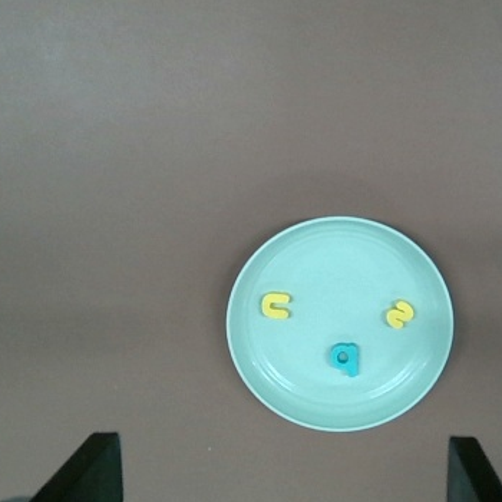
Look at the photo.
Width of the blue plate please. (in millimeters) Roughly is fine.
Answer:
198 millimetres
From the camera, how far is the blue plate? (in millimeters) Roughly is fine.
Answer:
505 millimetres
